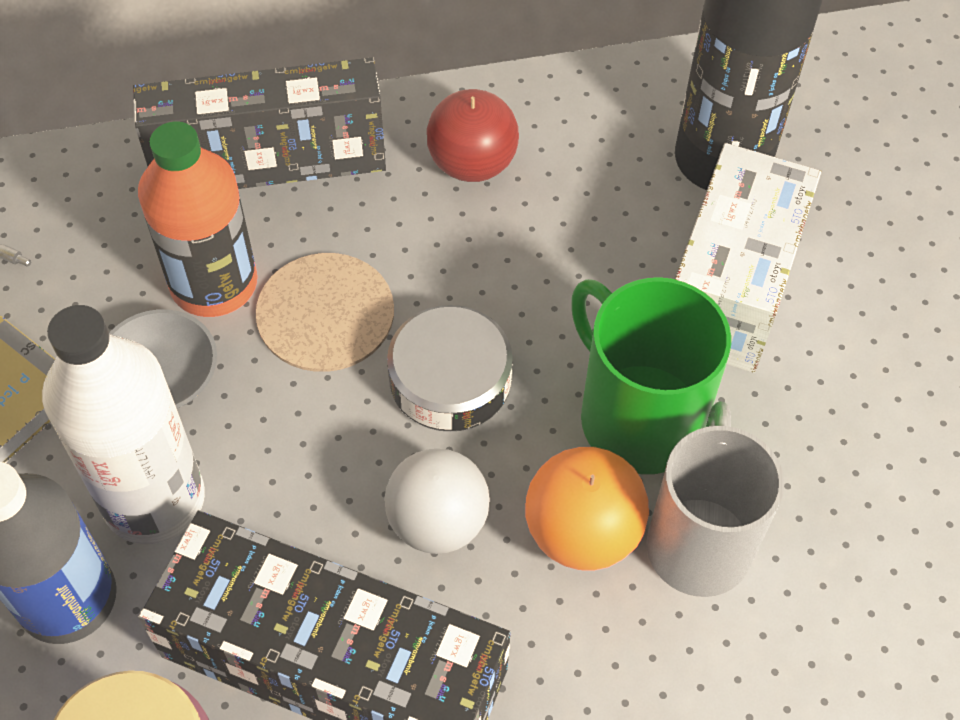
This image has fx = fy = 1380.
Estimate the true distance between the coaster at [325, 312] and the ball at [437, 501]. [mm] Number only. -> 203
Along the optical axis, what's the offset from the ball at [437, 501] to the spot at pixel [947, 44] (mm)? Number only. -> 282
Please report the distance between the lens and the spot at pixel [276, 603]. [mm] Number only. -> 802
